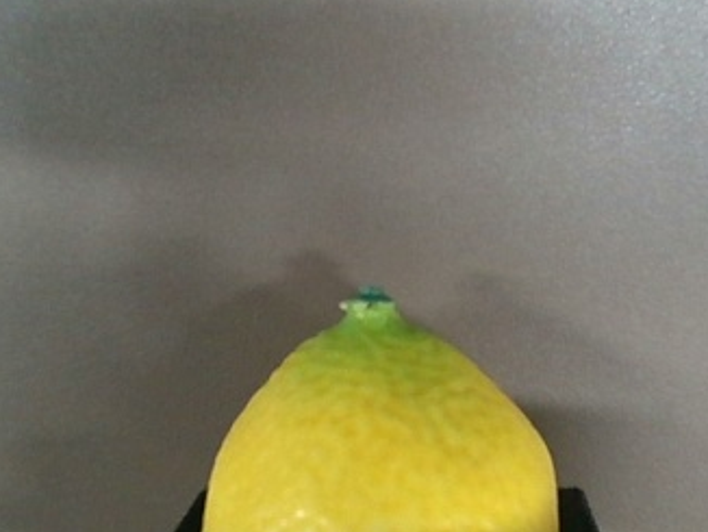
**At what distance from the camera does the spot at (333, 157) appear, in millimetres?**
158

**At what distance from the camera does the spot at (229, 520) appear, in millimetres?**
128

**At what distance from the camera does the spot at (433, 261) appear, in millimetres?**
162

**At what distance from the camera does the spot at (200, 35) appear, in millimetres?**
155

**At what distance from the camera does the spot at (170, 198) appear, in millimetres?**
164

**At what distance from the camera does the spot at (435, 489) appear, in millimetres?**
120

